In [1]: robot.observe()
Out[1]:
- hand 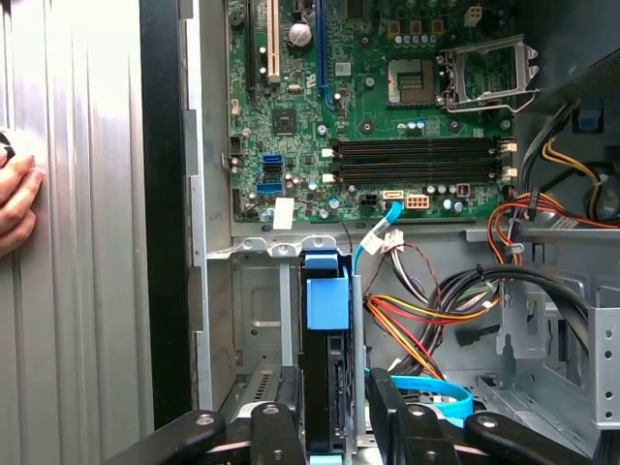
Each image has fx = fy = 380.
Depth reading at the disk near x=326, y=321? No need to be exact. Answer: 195 mm.
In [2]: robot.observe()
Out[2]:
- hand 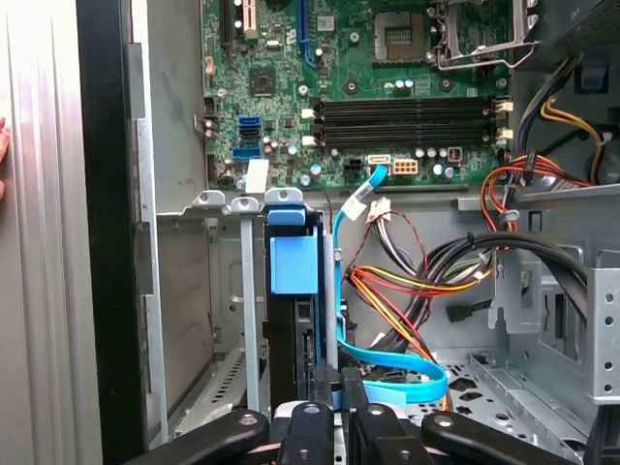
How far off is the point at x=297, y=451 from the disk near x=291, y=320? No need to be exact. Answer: 88 mm.
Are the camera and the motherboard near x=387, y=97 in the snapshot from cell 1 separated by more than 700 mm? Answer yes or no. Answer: No.
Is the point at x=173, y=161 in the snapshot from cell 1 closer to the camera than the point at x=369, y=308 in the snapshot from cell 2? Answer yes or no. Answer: Yes.
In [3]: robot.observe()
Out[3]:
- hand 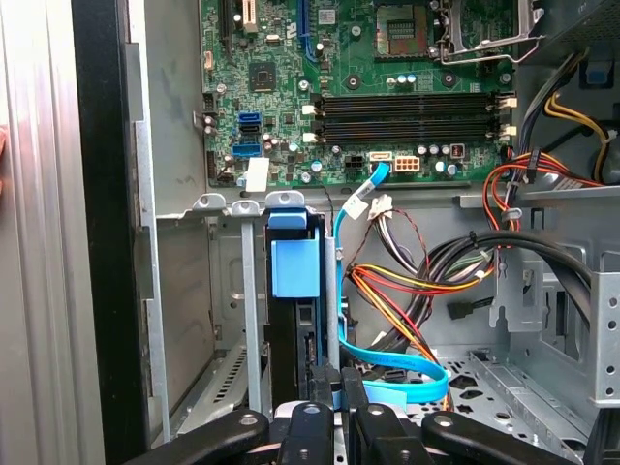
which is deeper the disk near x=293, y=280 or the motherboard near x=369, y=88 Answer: The motherboard.
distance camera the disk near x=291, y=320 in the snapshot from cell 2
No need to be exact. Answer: 179 mm.
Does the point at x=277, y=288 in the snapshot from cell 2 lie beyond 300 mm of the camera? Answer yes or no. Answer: No.
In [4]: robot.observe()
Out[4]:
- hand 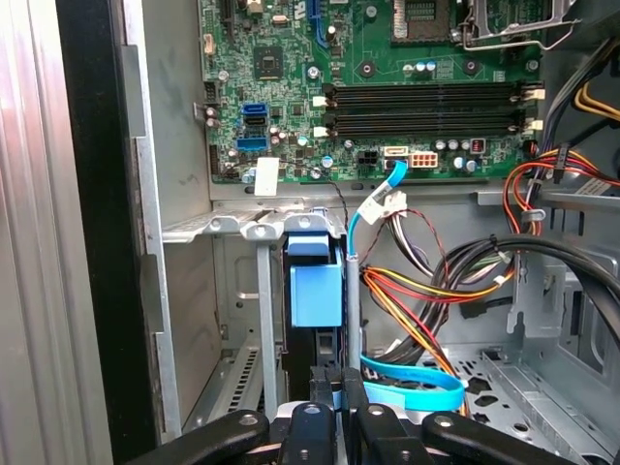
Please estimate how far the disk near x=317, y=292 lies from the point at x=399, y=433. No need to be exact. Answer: 70 mm.
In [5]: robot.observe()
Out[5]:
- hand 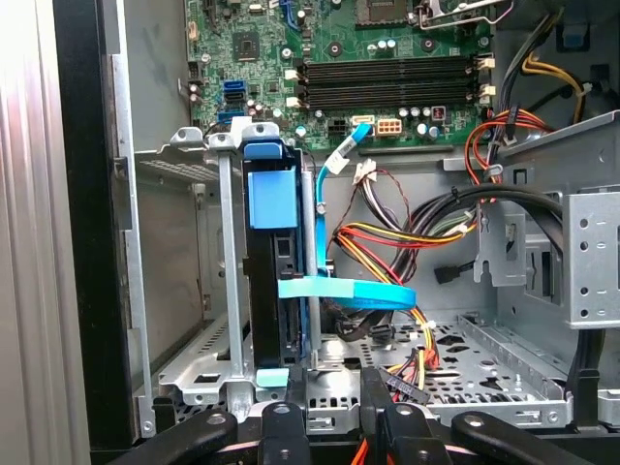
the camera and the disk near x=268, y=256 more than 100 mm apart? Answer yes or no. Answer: Yes.
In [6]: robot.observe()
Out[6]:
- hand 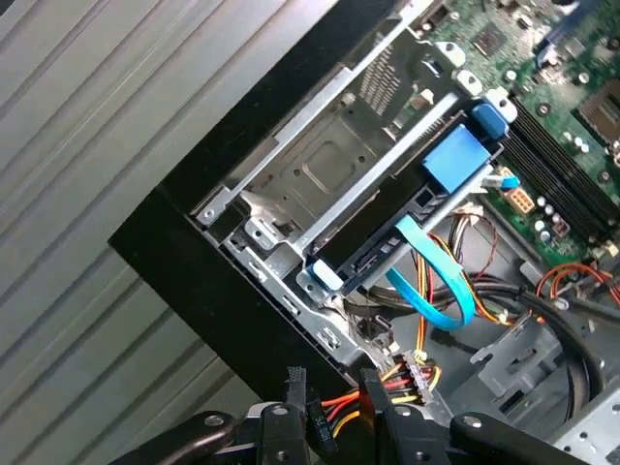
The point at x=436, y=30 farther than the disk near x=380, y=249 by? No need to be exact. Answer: 119 mm.
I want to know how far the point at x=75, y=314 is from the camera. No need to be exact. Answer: 356 mm.
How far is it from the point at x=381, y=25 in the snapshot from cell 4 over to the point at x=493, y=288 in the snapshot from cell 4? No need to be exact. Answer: 198 mm.
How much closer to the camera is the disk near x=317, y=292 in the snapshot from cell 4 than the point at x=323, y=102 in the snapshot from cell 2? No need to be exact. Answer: 140 mm.
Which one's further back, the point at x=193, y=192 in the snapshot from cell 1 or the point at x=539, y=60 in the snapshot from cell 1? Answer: The point at x=539, y=60 in the snapshot from cell 1.
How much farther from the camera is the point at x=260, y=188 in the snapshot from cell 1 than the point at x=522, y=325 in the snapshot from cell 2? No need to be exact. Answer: 64 mm.
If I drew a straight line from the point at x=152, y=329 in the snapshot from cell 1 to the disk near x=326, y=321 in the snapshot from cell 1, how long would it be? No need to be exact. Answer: 84 mm.
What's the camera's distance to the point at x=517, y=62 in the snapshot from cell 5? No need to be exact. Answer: 289 mm.
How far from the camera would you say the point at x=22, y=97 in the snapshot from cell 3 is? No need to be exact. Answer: 329 mm.
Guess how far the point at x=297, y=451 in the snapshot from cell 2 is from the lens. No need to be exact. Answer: 92 mm.
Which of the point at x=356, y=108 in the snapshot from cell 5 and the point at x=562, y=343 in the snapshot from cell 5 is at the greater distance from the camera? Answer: The point at x=356, y=108 in the snapshot from cell 5.
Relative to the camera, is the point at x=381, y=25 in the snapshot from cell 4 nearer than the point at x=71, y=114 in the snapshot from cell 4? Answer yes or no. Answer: No.
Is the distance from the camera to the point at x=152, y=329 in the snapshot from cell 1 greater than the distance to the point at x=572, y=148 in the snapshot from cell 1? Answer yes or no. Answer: No.
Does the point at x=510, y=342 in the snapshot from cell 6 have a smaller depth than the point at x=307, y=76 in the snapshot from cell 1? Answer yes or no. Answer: Yes.
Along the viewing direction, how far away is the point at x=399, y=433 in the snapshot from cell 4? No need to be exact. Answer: 98 mm.
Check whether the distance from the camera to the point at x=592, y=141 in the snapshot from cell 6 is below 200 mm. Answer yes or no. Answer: No.
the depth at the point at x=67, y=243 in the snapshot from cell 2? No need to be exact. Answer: 340 mm.
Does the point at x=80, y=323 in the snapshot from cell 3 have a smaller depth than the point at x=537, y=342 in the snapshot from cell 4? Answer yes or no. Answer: No.
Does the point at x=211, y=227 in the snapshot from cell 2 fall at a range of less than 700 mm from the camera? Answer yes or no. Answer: Yes.
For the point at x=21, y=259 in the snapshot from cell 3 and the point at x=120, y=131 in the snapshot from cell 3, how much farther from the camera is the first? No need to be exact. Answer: 189 mm.
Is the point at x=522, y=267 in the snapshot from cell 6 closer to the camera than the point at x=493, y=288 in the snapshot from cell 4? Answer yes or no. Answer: No.
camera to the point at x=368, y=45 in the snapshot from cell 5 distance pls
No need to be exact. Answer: 305 mm.
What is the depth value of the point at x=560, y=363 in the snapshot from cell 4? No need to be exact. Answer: 259 mm.
